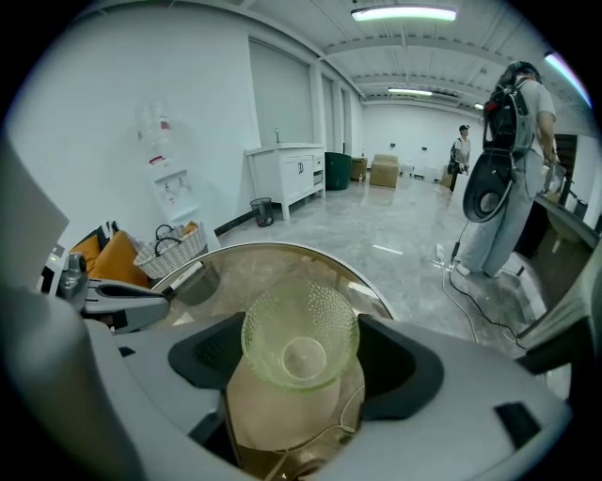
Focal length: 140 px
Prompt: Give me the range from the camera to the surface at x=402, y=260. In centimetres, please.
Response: The surface at x=402, y=260 sits about 91.0 cm away.

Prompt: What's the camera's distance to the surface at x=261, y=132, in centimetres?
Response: Roughly 153.3 cm.

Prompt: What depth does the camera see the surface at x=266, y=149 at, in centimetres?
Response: Looks like 122.4 cm.

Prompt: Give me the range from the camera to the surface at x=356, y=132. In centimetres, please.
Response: It's about 362.0 cm away.

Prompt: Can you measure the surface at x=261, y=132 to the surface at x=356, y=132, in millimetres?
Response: About 3721 mm, straight-line.

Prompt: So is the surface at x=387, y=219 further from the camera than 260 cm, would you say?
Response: no

